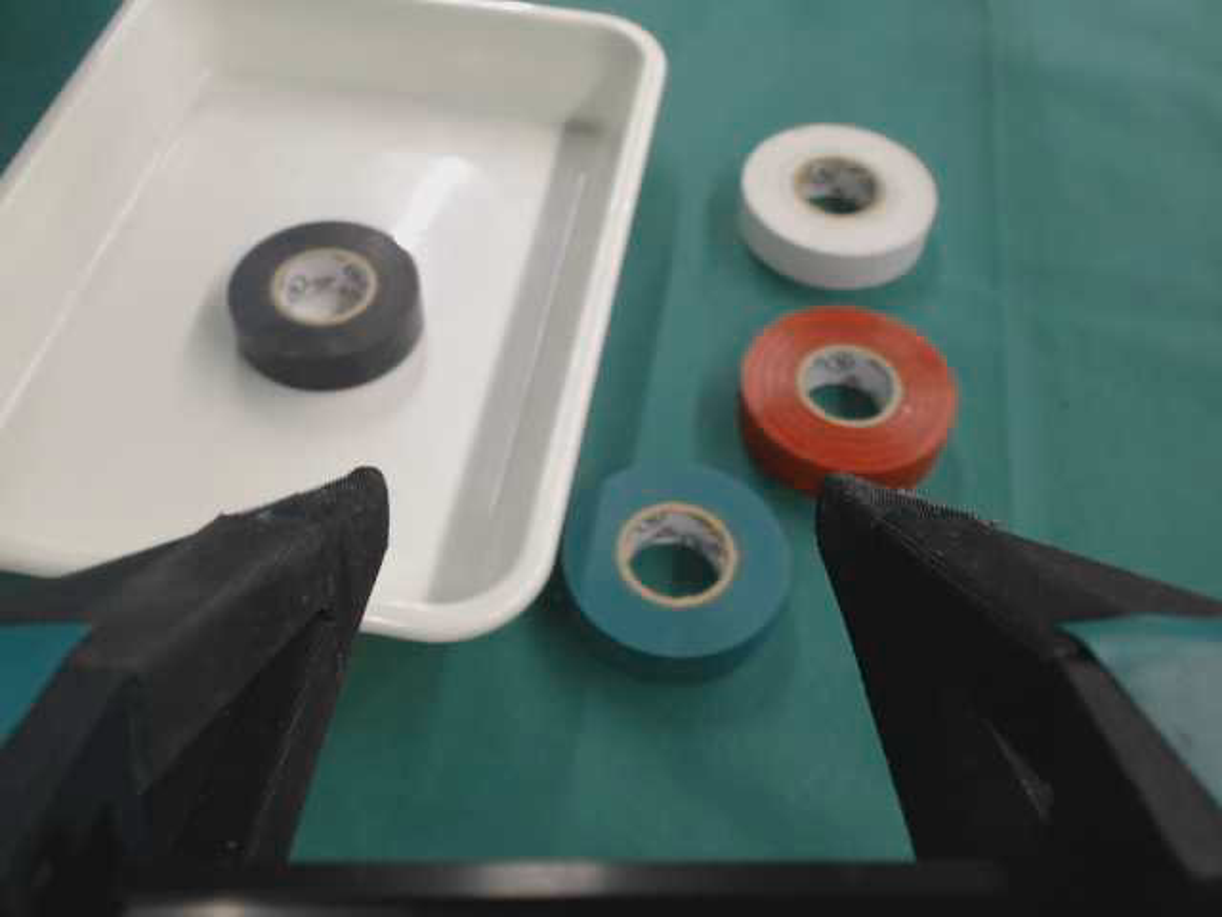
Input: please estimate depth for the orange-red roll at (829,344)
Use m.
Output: 0.424m
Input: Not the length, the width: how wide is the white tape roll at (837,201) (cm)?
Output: 7.5cm
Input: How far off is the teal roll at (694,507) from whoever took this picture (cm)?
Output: 37.9cm
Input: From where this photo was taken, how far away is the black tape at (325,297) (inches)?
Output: 17.4in
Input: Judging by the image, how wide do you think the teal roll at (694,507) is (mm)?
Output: 68mm
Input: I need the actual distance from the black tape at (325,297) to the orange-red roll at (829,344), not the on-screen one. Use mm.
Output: 181mm
